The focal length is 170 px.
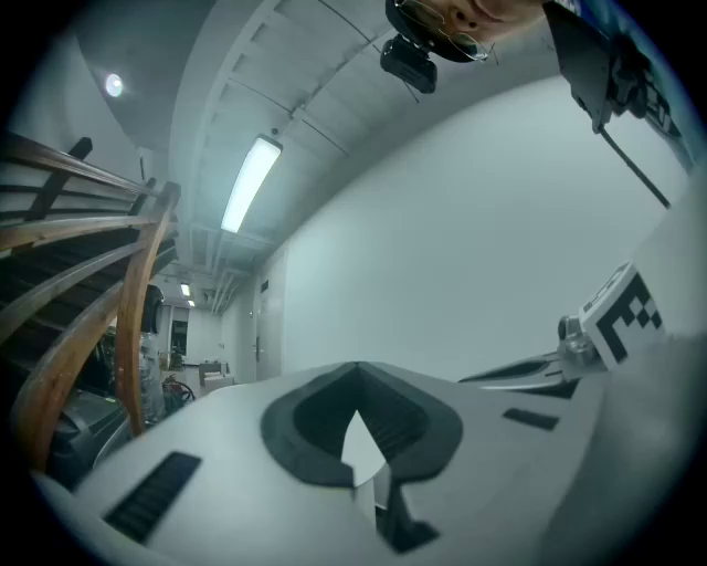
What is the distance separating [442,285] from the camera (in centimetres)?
58.6

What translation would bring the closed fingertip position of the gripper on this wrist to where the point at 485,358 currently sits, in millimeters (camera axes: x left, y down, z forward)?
(-424, 202, 326)

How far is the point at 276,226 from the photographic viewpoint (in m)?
1.91

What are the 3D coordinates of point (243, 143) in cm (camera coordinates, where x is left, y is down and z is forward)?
(84.3, -105.7, 91.2)

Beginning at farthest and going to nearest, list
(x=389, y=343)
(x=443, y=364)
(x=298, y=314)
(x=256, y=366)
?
(x=256, y=366)
(x=298, y=314)
(x=389, y=343)
(x=443, y=364)

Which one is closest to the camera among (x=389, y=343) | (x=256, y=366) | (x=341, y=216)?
(x=389, y=343)

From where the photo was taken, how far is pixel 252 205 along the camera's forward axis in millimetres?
1533

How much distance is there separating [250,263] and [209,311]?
98.84 inches

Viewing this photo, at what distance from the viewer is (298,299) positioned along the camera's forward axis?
49.81 inches

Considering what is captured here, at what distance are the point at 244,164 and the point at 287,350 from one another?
4.664ft

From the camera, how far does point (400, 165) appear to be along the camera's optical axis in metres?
0.81

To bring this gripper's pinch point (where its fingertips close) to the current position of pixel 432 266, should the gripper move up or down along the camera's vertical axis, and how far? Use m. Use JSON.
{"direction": "up", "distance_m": 0.110}

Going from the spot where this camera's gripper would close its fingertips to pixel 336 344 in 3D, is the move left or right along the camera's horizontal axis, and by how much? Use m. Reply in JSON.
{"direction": "left", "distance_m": 0.108}

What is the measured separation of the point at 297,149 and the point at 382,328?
1.42 metres

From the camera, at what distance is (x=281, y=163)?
116.0cm

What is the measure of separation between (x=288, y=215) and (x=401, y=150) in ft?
4.58

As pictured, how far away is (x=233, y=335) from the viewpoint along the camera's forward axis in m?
2.92

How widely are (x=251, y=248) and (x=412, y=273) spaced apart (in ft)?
6.73

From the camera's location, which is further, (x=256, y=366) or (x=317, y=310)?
(x=256, y=366)

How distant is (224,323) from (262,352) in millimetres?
2984

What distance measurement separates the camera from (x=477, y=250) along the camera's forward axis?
51.3 cm

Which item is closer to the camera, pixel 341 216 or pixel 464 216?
pixel 464 216

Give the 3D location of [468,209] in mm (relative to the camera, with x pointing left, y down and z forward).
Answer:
(-449, -282, 547)

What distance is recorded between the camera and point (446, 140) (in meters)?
0.63

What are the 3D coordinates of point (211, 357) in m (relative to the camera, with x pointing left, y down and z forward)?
(3.382, 1.815, 3.037)

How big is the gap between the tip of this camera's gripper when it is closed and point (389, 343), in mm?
638

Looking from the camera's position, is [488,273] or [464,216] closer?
[488,273]
